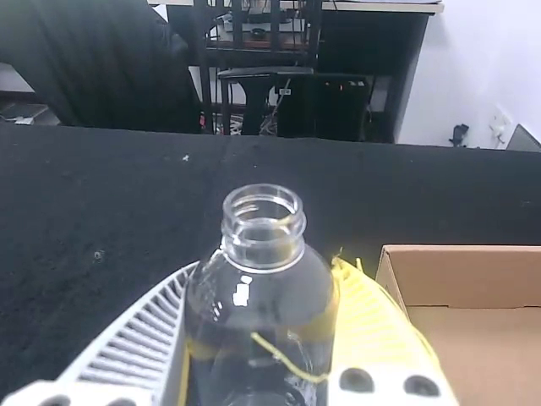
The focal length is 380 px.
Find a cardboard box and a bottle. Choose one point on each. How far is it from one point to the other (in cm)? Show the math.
Cardboard box: at (472, 298), depth ≈ 26.1 cm
Bottle: at (262, 296), depth ≈ 9.5 cm
Difference across the image ≈ 14.9 cm
Depth difference = 26.1 − 9.5 = 16.6 cm
Straight-line distance = √(difference across the image² + depth difference²) = √(14.9² + 16.6²) = 22.3 cm
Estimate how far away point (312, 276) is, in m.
0.101
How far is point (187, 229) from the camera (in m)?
0.331
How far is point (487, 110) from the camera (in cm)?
163.5
